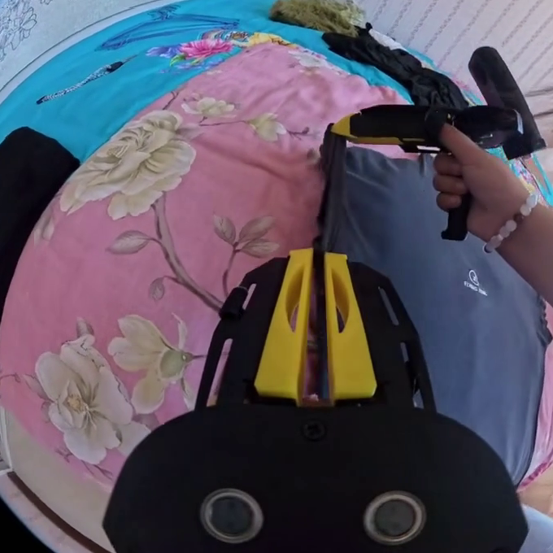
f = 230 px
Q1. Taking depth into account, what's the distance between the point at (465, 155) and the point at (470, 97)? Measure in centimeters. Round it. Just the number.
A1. 139

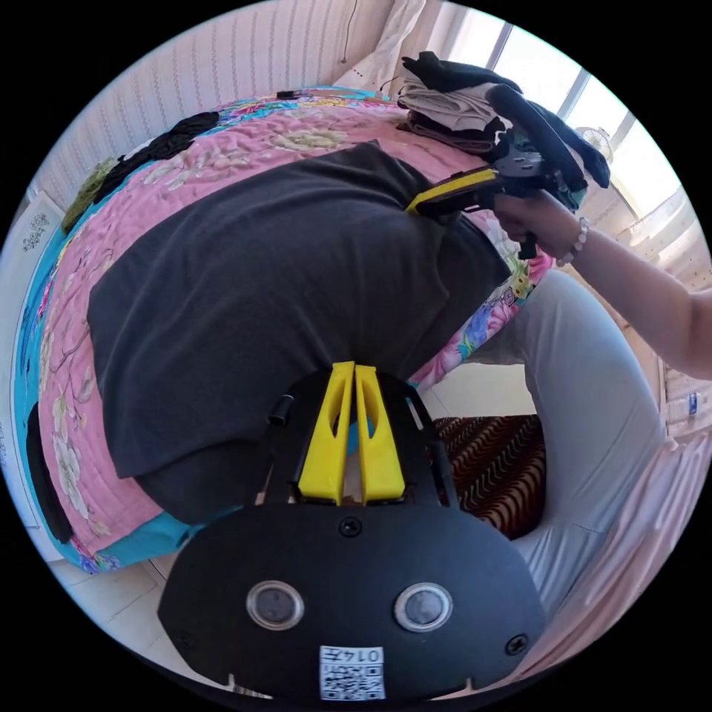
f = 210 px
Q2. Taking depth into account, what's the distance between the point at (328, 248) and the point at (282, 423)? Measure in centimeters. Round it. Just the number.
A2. 17

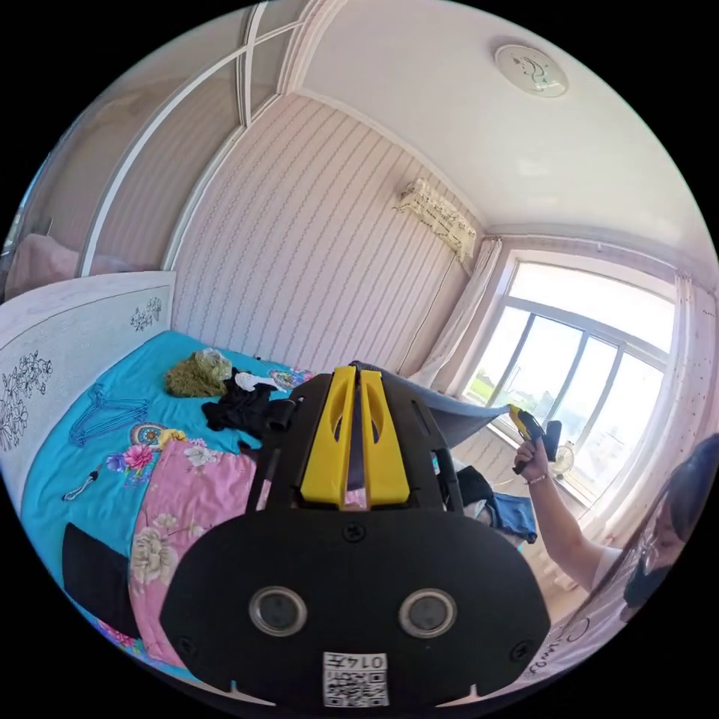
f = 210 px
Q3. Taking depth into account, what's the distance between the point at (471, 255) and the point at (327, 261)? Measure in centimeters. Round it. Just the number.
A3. 167

